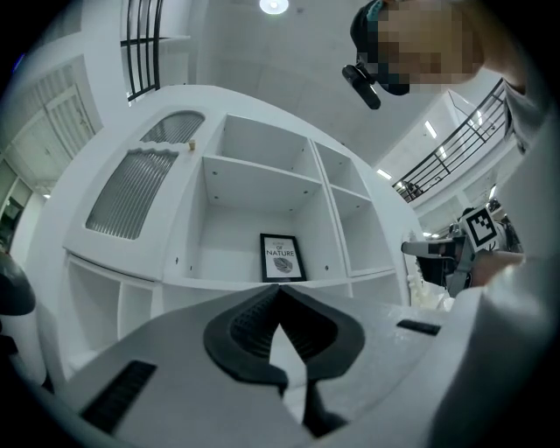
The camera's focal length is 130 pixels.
| the spot at pixel (375, 262) z-depth (metres) | 0.467 |
| the spot at pixel (297, 234)-the spot at pixel (318, 122) closer to camera | spot at pixel (297, 234) |
| proximity winner the spot at pixel (400, 234) vs the spot at pixel (283, 269) | spot at pixel (283, 269) |
| the spot at pixel (216, 262) distance from viewpoint (metres) | 0.424 |
| Euclidean the spot at pixel (297, 234)–the spot at pixel (400, 234) (metres) | 1.138 |
| depth reading for the spot at pixel (313, 103) (metres) | 3.056 |
